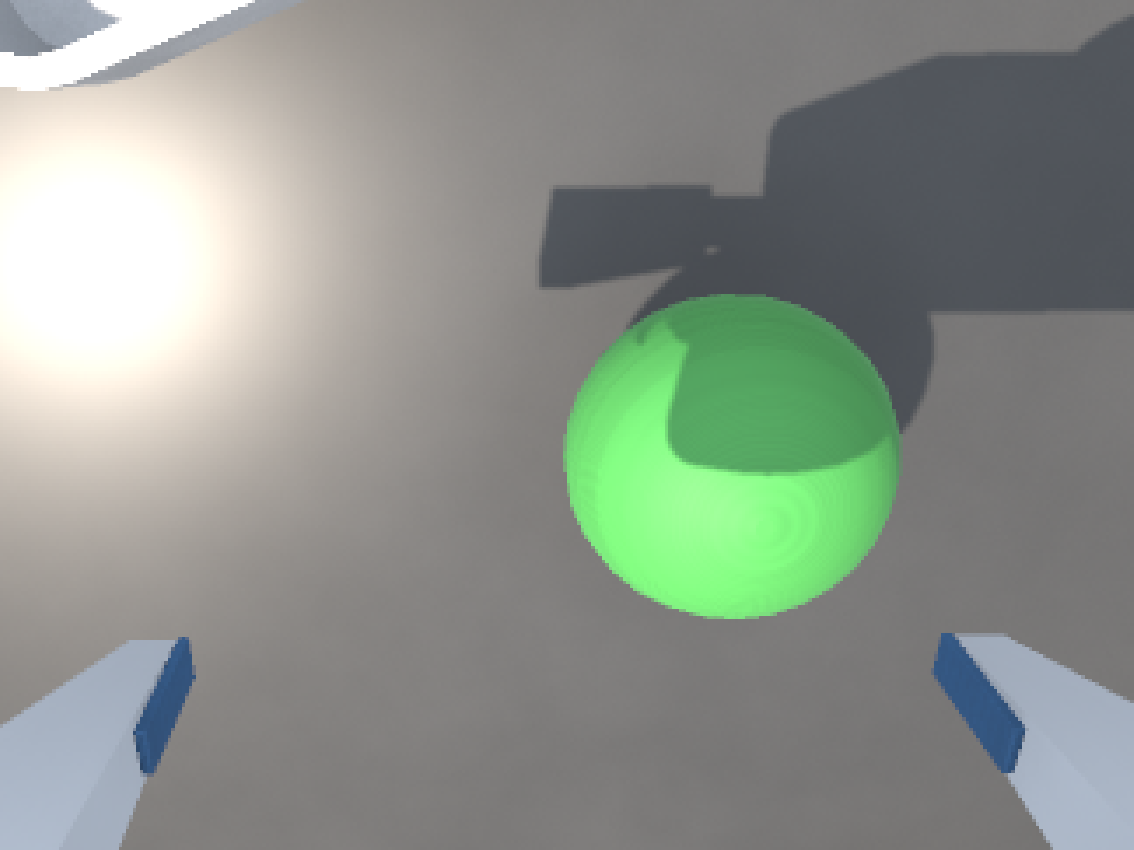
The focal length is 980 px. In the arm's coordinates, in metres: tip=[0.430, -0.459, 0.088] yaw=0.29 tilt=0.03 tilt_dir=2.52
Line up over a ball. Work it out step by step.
Ball: at (733, 456)
Going straight down, the gripper lands at: (530, 370)
Gap right in the image ≈ 0.033 m
Gap up in the image ≈ 0.004 m
Image right, in the arm's axes = (cos(yaw), sin(yaw)) = (cos(0.29), sin(0.29)) = (0.958, 0.286)
Image up, in the arm's axes = (-sin(yaw), cos(yaw)) = (-0.286, 0.958)
Move = gap right * image right + gap up * image up = 0.033 * (0.958, 0.286) + 0.004 * (-0.286, 0.958) = (0.030, 0.013) m
Target = tip + move = (0.430, -0.459) + (0.030, 0.013) = (0.460, -0.446) m
Distance to move = sqrt(0.030^2 + 0.013^2) = 0.033 m
Lined up to begin with (within 0.02 m)? 0.033 >= 0.02, so no
